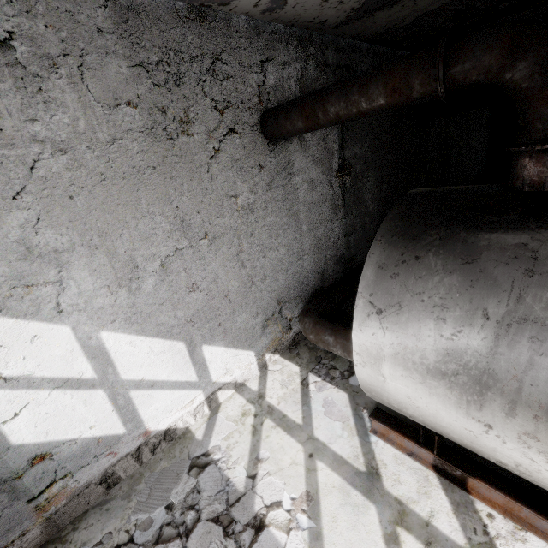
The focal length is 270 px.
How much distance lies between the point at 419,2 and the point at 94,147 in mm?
6830

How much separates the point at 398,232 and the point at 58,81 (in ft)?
14.9

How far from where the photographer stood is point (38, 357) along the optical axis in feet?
11.9

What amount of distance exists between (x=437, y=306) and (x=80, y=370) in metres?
4.78

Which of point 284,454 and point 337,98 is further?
point 284,454

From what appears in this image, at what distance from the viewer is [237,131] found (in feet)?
16.6

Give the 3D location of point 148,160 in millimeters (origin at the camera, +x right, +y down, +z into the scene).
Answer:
(-1892, -1711, 4133)

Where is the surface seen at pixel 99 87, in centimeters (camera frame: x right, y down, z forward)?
(-228, -244, 359)

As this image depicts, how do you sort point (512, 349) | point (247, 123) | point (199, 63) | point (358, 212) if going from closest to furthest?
1. point (512, 349)
2. point (199, 63)
3. point (247, 123)
4. point (358, 212)

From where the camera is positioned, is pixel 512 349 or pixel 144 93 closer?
pixel 512 349

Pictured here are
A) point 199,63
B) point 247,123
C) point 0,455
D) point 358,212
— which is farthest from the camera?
point 358,212

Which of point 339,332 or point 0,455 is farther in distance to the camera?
point 339,332

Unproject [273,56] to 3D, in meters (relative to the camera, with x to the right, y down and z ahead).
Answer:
(-0.01, -4.24, 5.33)

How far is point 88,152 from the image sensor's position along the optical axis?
363 cm

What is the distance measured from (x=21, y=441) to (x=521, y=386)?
5812 millimetres

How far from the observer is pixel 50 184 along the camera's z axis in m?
3.42

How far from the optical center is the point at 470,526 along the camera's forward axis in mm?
3373

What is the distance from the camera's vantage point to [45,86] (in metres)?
3.25

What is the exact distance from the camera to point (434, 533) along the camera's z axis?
3.37 metres

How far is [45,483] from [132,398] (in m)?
1.44

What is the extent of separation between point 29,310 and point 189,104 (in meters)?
3.75

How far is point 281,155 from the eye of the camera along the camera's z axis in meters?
5.88

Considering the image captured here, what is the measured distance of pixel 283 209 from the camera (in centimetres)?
619
